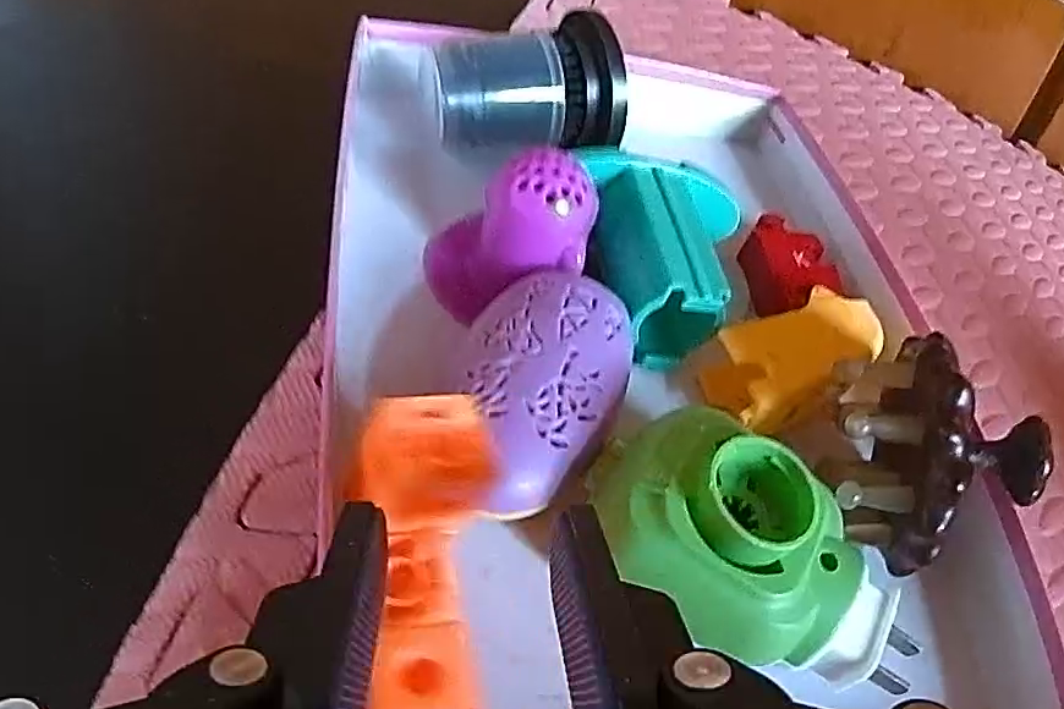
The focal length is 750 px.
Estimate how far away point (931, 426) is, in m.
0.151
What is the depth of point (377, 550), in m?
0.108
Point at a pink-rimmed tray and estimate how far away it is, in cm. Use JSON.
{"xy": [1031, 604], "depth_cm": 15.2}
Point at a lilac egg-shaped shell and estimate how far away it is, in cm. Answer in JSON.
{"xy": [549, 377], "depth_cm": 17.1}
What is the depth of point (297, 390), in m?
0.197
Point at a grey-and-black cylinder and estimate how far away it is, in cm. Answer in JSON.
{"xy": [532, 83], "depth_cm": 24.1}
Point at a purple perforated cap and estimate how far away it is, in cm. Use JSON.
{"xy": [517, 230], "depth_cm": 20.4}
